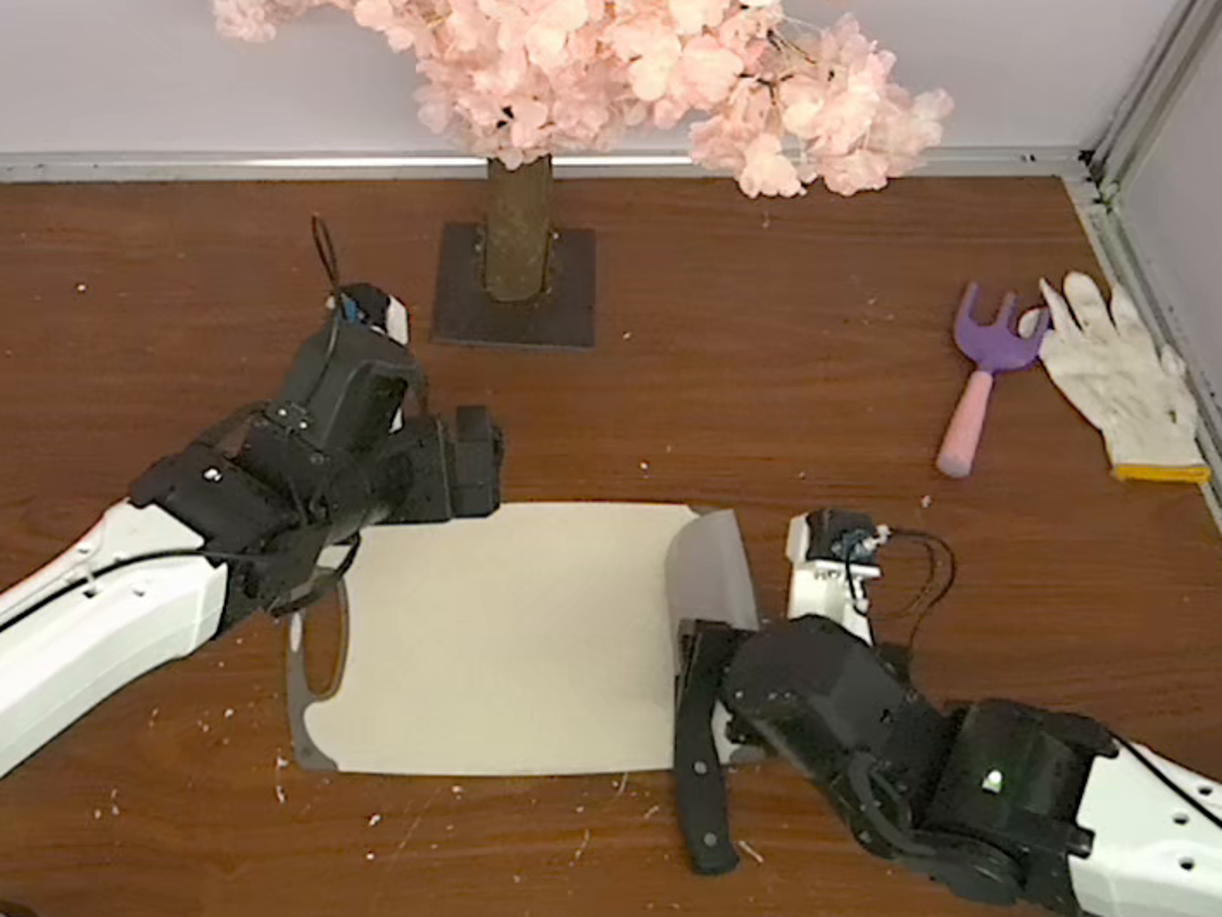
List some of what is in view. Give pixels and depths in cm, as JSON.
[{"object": "purple pink garden fork", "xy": [1000, 344], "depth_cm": 107.5}, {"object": "white work glove yellow cuff", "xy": [1141, 398], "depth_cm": 105.4}, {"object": "dark metal tree base plate", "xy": [465, 306], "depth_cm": 112.5}]
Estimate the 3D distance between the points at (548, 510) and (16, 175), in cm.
65.2
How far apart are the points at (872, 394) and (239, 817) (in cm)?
61.0
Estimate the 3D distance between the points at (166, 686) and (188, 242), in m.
0.43
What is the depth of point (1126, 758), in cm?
54.8
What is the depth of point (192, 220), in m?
1.22
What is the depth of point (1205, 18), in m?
1.09
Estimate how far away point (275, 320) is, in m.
1.13
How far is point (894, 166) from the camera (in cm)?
77.1
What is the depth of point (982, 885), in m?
0.55
